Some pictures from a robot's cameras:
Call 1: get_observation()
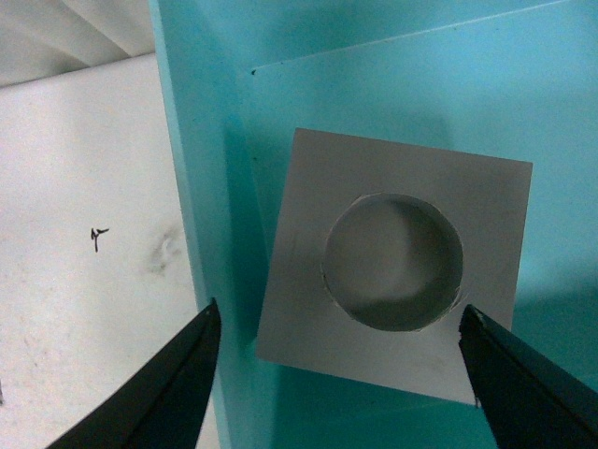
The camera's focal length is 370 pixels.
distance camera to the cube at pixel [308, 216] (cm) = 13.7
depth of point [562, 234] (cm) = 20.9
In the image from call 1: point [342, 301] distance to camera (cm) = 13.7
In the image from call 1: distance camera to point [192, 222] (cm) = 12.2
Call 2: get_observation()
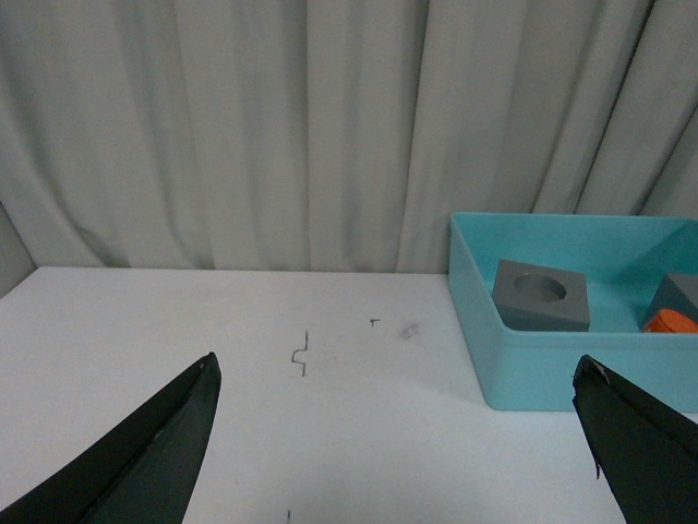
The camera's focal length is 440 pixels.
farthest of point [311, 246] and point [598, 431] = point [311, 246]
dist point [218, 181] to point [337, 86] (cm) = 18.0
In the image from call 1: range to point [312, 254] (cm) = 13.6
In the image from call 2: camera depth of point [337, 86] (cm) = 45.6
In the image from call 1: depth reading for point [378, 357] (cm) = 13.1
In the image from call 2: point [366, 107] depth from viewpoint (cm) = 47.2
